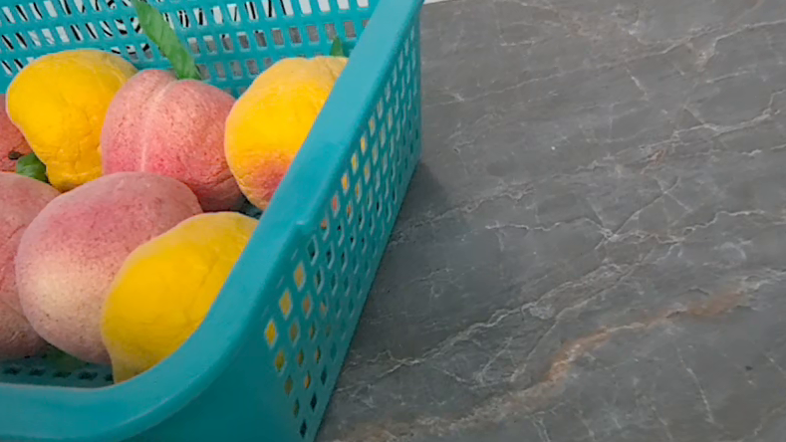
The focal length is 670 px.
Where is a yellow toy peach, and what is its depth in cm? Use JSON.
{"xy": [272, 116], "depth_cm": 28.6}
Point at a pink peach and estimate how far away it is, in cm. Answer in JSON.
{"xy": [165, 116], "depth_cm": 31.0}
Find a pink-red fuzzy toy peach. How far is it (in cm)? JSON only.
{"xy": [86, 232], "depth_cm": 25.6}
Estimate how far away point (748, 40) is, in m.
0.363
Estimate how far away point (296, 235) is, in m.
0.175
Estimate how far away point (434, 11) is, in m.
0.466
